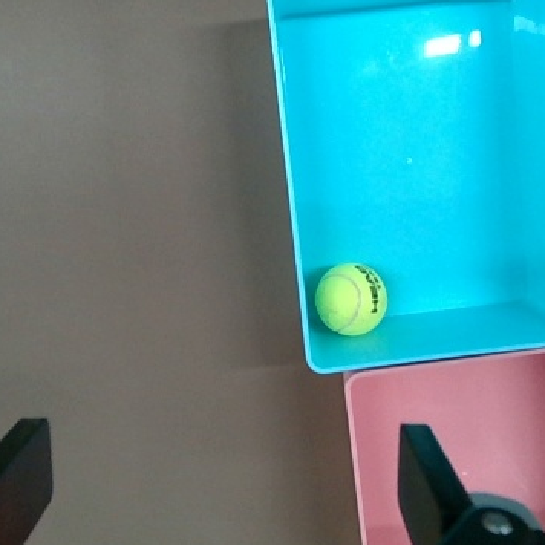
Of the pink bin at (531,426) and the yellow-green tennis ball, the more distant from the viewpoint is the pink bin.
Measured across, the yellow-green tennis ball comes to 63 millimetres.
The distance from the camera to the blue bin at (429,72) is 561 millimetres.
